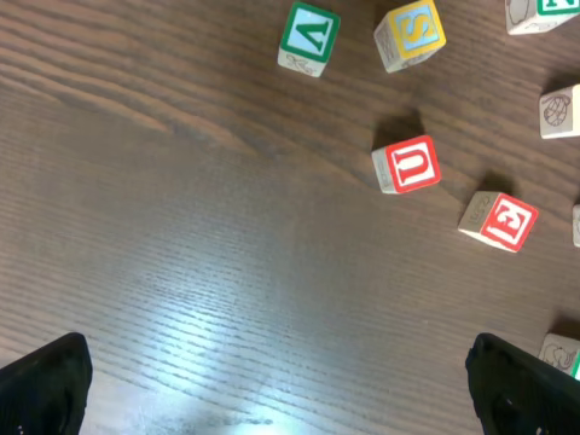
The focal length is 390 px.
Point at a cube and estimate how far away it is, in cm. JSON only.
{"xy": [409, 32], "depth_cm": 23.5}
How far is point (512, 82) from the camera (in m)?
0.270
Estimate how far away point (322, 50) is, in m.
0.234
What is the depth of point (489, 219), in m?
0.246
